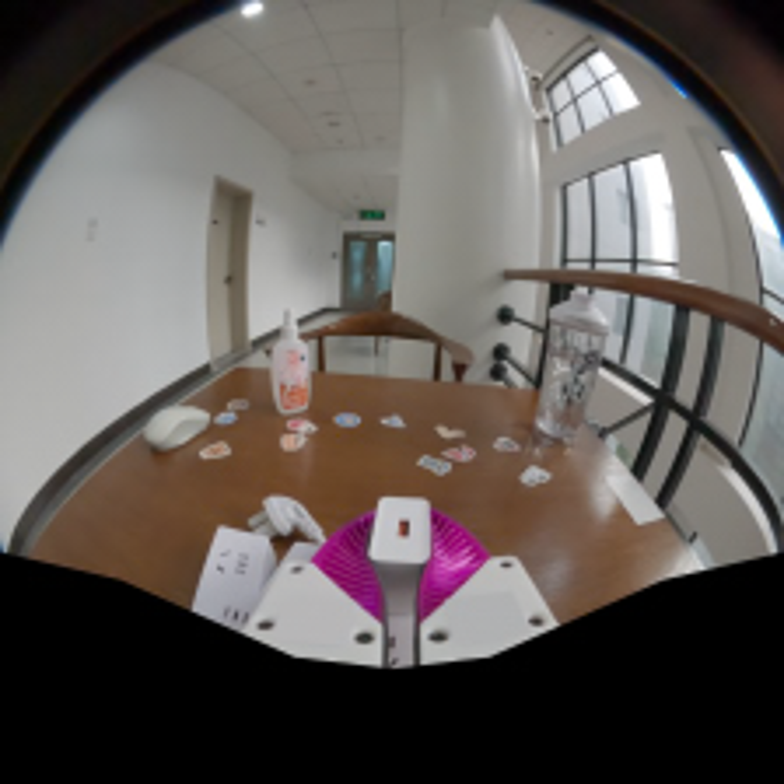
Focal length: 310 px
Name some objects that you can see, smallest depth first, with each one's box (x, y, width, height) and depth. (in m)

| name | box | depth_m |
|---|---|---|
| colorful sticker | [518, 466, 35, 20] | 0.313 |
| white computer mouse | [144, 406, 66, 46] | 0.316 |
| clear plastic water bottle | [536, 290, 73, 151] | 0.323 |
| colorful sticker | [200, 441, 31, 17] | 0.328 |
| colorful sticker | [416, 455, 36, 21] | 0.332 |
| colorful sticker | [441, 444, 35, 18] | 0.361 |
| colorful sticker | [280, 434, 28, 18] | 0.361 |
| white pump bottle | [270, 312, 42, 104] | 0.410 |
| brown wooden chair | [301, 312, 171, 70] | 1.092 |

